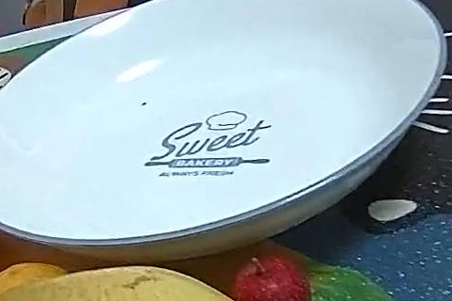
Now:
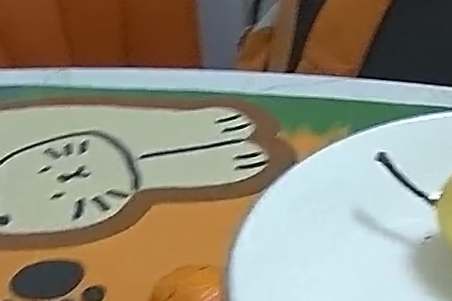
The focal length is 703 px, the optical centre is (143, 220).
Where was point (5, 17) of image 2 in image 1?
out of view
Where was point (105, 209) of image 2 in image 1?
out of view
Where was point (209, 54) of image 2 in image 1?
hidden
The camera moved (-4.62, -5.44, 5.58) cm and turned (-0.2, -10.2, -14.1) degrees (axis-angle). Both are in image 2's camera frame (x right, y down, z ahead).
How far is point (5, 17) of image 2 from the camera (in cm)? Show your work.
Match in image 1: out of view, so can't triangulate
Depth by eye ≈ 110.3 cm
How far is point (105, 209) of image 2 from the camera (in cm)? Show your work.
Match in image 1: out of view, so can't triangulate
Depth by eye ≈ 37.4 cm
